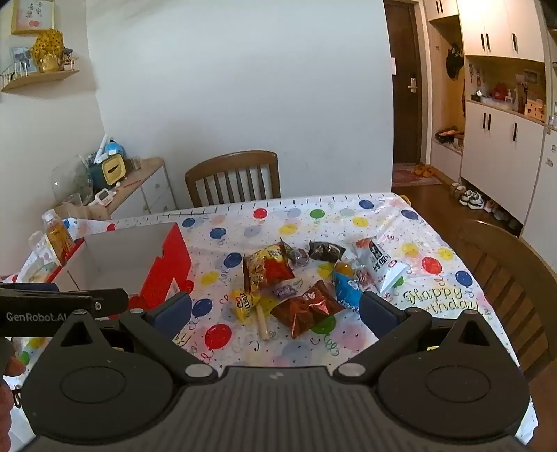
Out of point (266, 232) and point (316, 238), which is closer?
point (316, 238)

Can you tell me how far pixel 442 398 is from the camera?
39 millimetres

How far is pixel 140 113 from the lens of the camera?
3.855 ft

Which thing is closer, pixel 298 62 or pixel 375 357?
pixel 375 357

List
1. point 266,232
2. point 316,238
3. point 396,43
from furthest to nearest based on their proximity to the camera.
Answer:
1. point 396,43
2. point 266,232
3. point 316,238

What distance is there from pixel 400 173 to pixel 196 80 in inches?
95.18

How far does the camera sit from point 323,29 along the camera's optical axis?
966 mm

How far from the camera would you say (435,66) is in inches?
81.47

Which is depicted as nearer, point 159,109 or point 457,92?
point 159,109

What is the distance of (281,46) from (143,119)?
0.82 m

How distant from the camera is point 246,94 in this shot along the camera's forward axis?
45.50 inches

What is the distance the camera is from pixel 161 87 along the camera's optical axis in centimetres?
111.0

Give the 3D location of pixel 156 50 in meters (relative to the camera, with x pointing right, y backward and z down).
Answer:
(-0.615, -0.997, -0.934)

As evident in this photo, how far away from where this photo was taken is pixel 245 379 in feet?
0.17

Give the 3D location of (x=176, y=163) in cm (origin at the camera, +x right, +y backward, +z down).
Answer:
(-55.1, -134.1, -38.0)

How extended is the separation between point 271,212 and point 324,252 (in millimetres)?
250

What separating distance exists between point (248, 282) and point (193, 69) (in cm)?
116.2

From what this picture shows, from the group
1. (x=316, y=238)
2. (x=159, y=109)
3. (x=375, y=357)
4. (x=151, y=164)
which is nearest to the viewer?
(x=375, y=357)

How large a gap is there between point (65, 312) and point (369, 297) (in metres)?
0.16

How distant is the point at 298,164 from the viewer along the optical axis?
135.5cm

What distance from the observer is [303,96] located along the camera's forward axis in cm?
116.3

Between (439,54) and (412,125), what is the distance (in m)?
1.00

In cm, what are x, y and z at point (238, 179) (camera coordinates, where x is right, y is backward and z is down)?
(-18.3, -125.5, -25.8)
